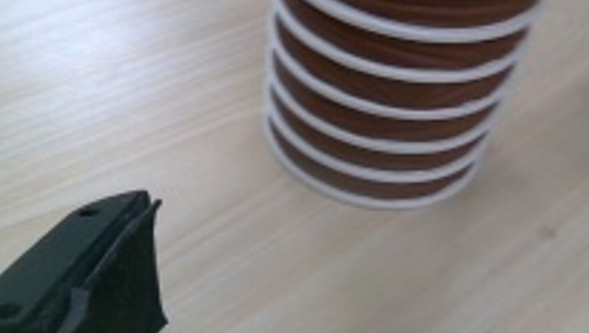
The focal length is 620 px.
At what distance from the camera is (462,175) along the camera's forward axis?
23.1cm

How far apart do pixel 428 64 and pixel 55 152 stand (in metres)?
0.138

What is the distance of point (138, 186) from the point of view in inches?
8.70

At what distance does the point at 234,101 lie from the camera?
0.847ft

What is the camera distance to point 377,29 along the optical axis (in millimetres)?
171

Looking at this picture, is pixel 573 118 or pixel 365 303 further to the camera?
pixel 573 118

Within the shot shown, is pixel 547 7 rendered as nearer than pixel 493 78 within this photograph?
No

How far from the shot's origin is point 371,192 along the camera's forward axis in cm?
21.7

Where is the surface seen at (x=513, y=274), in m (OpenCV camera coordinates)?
(0.075, 0.037, 0.206)

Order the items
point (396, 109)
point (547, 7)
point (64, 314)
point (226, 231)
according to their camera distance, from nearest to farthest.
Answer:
point (64, 314)
point (396, 109)
point (226, 231)
point (547, 7)

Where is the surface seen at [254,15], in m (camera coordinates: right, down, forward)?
(-0.019, -0.073, 0.303)

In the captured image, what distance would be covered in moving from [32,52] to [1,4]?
0.138 ft

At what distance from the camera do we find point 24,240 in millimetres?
202

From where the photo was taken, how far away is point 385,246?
211 millimetres

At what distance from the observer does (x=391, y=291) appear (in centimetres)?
19.8

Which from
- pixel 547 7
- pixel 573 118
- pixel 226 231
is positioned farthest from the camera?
pixel 547 7

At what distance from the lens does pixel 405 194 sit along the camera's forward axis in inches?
8.60

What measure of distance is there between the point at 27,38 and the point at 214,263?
0.476 feet

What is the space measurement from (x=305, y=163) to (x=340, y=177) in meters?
0.014

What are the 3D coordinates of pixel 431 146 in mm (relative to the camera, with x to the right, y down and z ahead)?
(45, -6, 201)

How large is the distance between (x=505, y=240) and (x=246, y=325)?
98mm

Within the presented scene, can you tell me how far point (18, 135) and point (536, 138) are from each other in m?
0.206
